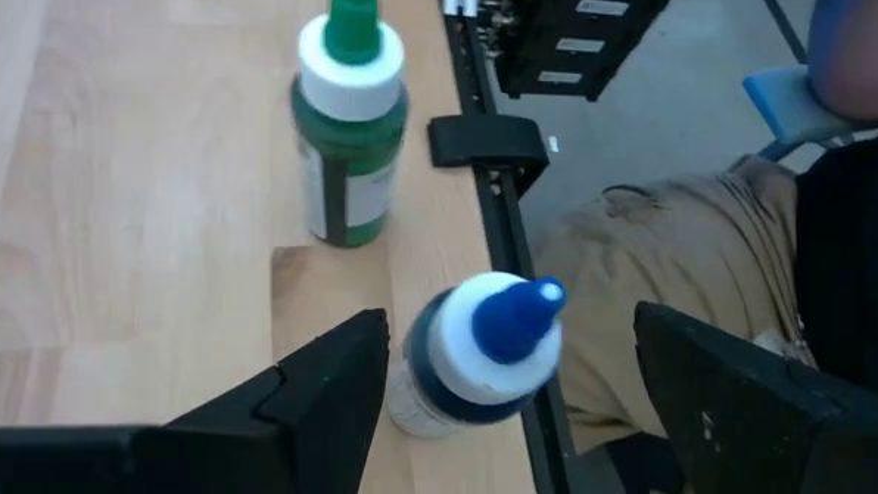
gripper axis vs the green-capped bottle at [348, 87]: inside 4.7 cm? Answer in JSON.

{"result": false}

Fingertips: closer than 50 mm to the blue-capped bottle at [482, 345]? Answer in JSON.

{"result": true}

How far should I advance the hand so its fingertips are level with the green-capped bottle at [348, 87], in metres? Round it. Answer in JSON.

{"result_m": 0.02}

